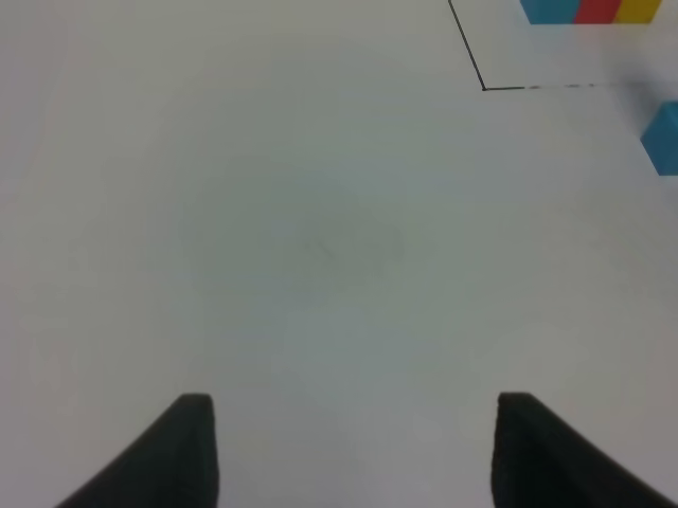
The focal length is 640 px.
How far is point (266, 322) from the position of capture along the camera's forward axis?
0.40m

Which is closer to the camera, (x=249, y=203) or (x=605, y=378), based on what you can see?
(x=605, y=378)

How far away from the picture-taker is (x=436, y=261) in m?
0.44

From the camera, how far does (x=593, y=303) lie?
0.43m

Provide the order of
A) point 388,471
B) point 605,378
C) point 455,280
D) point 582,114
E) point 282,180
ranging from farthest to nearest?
point 582,114 > point 282,180 > point 455,280 > point 605,378 > point 388,471

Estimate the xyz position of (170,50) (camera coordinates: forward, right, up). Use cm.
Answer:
(54.6, -14.1, 16.9)

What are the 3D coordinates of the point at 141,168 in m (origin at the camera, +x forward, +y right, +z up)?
(0.466, -0.141, 0.059)

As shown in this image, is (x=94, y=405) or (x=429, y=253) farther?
(x=429, y=253)

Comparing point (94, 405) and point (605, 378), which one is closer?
point (94, 405)

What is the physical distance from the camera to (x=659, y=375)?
0.40 m

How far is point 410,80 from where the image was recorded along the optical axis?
1.800ft

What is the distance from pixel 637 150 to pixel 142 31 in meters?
0.42

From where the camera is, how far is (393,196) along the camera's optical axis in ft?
1.54

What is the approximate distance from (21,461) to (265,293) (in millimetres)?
162

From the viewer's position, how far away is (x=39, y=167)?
1.506 ft

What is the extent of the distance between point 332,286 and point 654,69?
1.243ft

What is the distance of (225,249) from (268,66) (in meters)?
0.19

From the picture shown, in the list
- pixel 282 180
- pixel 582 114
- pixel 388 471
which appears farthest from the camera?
pixel 582 114

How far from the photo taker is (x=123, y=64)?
531 mm

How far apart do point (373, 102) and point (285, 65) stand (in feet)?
0.28

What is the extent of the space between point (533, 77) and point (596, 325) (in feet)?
0.81

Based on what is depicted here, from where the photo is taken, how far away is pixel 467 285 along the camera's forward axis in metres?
0.43

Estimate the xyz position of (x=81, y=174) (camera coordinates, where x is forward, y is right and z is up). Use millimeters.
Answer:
(459, -181, 54)
